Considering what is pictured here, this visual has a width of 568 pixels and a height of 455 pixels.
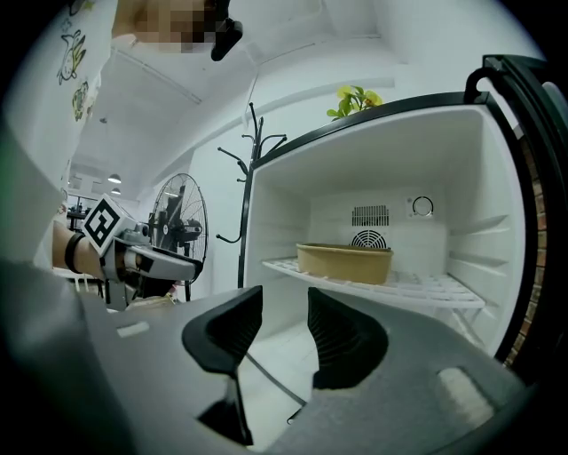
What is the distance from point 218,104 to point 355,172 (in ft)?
7.179

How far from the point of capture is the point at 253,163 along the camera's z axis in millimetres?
284

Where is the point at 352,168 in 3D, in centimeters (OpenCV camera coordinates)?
(12.2, -9.6, 21.4)

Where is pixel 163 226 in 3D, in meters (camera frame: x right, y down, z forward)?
(-0.841, 0.025, 0.761)

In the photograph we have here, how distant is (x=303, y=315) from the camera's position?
37.4cm

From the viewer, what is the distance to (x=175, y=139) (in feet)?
6.641

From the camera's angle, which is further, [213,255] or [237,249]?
[213,255]

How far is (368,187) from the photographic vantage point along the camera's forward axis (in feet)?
0.904

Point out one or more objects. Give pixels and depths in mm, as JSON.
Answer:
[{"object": "tan container", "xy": [345, 262], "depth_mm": 183}]

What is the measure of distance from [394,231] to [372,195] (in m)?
0.099

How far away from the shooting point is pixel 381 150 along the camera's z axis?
15.2cm

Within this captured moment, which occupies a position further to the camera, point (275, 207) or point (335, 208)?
point (335, 208)

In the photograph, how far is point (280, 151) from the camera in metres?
0.219

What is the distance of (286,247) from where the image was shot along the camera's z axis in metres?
0.337

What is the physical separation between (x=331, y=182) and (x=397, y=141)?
0.163m

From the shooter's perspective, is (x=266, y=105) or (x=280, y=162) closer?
(x=280, y=162)

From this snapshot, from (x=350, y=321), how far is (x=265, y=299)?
10.84 inches

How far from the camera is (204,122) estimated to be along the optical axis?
1476mm
